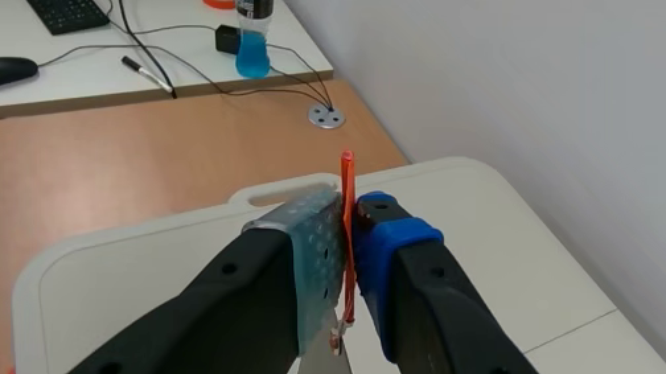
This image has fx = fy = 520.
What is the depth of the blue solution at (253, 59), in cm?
105.2
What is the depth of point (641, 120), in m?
0.590
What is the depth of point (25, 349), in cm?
41.7
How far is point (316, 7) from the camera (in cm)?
119.9
